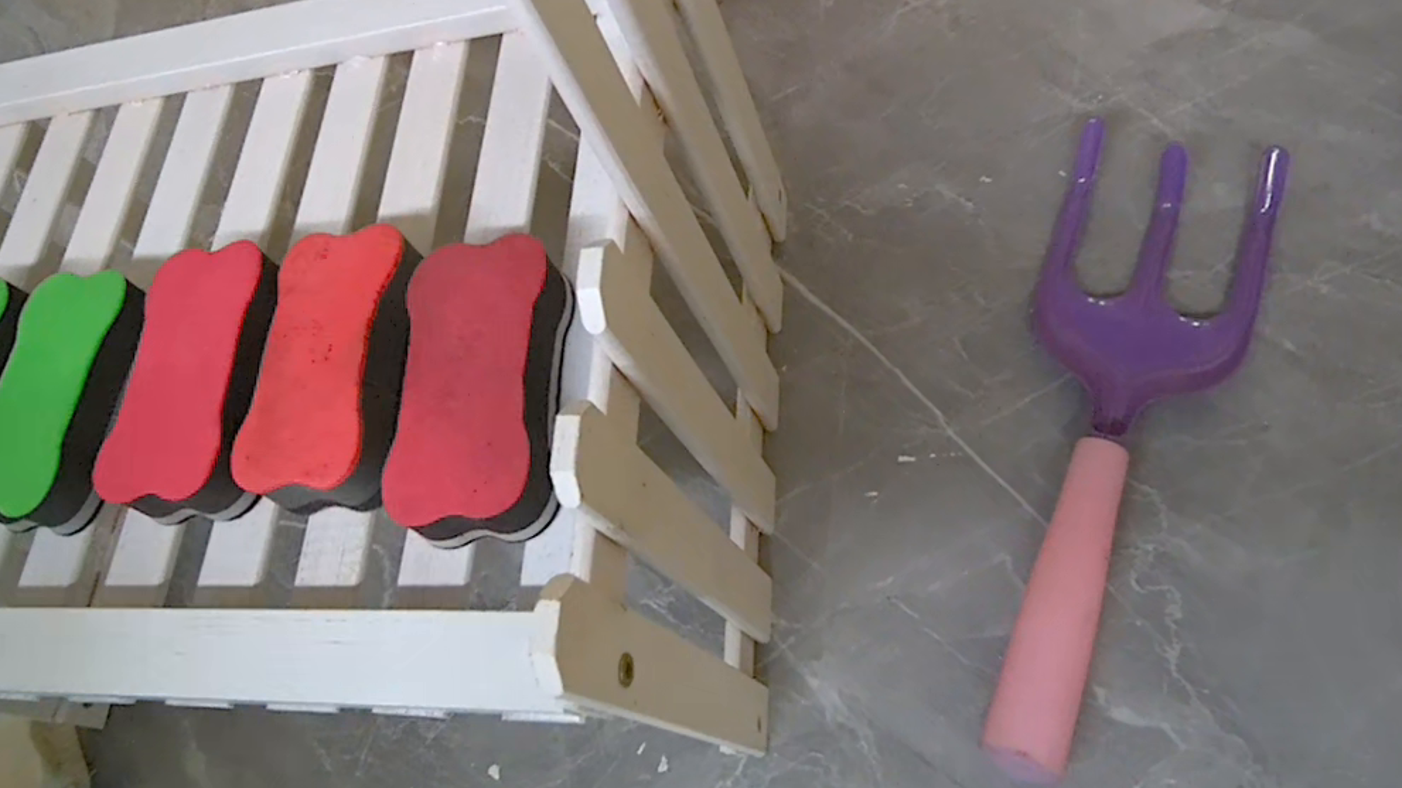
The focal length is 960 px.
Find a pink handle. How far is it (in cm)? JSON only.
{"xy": [1056, 627], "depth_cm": 29.6}
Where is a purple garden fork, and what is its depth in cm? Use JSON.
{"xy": [1131, 344], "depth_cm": 33.5}
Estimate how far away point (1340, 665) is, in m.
0.289
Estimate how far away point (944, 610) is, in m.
0.327
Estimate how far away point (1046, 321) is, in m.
0.349
